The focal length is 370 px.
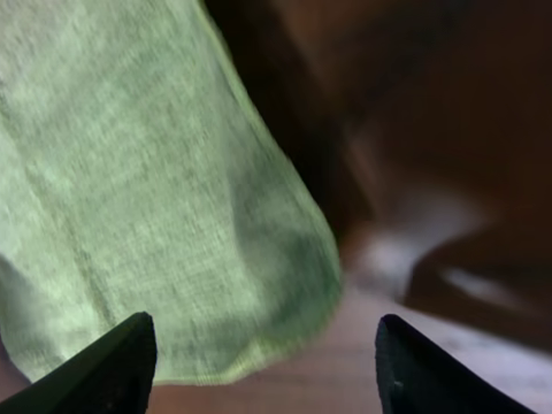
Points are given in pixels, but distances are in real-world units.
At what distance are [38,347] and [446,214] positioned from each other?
28.0cm

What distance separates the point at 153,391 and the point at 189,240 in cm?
10.6

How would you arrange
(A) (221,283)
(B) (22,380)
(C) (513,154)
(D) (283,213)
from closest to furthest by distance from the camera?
(C) (513,154), (D) (283,213), (A) (221,283), (B) (22,380)

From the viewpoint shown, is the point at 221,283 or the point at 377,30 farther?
the point at 221,283

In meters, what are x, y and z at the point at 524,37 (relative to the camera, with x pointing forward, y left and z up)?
(0.072, -0.047, 0.032)

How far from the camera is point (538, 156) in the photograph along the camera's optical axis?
0.252 feet

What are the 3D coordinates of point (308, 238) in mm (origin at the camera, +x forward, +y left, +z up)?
(109, -9, -9)

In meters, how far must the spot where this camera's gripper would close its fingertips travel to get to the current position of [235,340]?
0.051

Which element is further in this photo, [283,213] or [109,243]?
[109,243]

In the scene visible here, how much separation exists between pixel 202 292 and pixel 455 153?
102mm

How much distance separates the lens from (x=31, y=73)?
6.20 inches

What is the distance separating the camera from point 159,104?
12.6 centimetres

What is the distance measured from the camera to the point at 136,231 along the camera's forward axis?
15.6 cm

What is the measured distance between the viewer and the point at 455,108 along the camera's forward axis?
0.270ft

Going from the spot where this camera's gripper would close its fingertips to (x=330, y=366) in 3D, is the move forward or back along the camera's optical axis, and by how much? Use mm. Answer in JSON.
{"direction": "forward", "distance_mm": 28}

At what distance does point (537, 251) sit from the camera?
82 mm

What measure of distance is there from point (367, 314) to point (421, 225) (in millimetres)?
33

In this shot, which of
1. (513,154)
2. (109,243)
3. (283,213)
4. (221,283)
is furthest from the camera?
(109,243)

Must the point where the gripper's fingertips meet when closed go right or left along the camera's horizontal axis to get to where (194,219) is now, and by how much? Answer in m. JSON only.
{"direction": "left", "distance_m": 0.026}

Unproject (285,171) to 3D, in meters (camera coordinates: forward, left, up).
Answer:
(0.105, -0.003, 0.010)

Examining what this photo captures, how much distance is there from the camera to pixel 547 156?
7.6 cm

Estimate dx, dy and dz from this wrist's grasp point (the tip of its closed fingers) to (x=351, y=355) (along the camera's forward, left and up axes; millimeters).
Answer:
(23, -27, -12)

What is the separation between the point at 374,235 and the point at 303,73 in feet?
0.154

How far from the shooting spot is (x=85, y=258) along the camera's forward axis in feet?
0.593

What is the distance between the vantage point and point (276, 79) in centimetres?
10.2

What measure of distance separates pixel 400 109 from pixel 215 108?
0.178 ft

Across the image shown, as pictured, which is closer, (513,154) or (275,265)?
(513,154)
